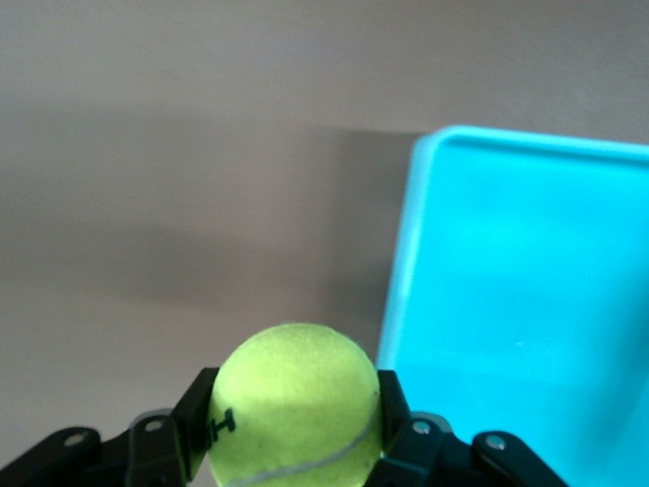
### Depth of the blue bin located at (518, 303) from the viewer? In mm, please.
Around 317 millimeters.

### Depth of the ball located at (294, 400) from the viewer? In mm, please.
Around 115 millimeters.

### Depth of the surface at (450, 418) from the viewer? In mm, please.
Around 360 millimeters.

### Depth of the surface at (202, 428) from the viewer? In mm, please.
Around 131 millimeters.

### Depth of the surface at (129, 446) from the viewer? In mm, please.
Around 105 millimeters.

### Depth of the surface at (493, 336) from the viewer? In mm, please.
Around 328 millimeters.

